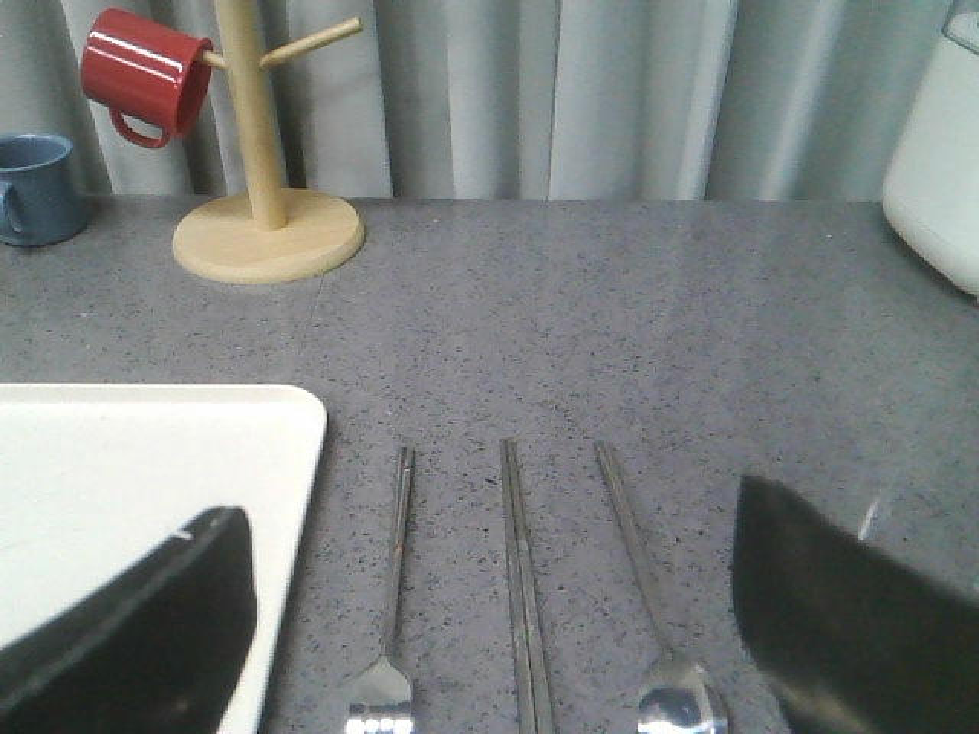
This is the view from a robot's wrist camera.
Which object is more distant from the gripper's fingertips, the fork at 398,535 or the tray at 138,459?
the tray
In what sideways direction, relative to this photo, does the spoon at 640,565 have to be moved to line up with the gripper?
left
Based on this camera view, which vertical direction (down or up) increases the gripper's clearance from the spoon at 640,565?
up
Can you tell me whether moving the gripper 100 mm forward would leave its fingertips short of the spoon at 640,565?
yes
